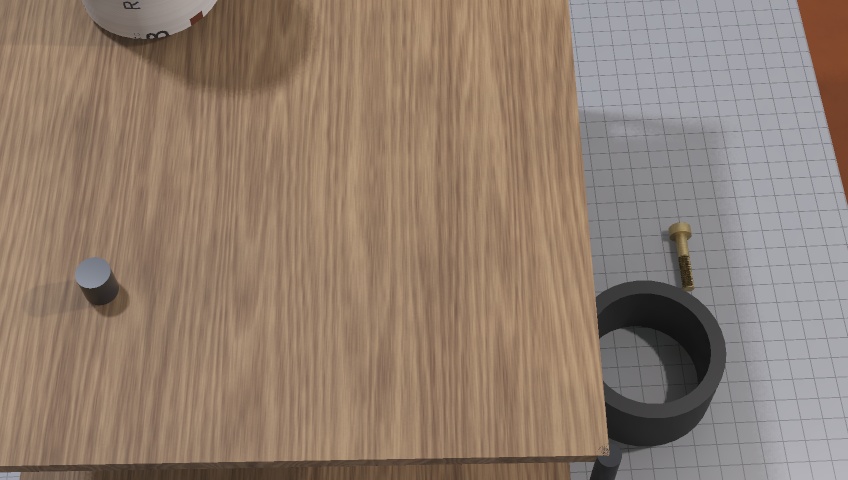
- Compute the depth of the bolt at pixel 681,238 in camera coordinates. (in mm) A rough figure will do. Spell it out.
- Eight hundred sixty-two millimetres.
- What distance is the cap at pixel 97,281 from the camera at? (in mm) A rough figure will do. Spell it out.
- Five hundred nine millimetres.
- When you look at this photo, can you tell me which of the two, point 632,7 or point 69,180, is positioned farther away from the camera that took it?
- Point 632,7.
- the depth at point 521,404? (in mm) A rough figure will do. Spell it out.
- Four hundred ninety-six millimetres.
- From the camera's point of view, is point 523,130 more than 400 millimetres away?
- Yes.
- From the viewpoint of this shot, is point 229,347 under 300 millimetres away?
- No.
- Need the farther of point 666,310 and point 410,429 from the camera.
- Point 666,310.
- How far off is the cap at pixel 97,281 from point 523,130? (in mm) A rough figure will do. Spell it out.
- One hundred ninety-seven millimetres.
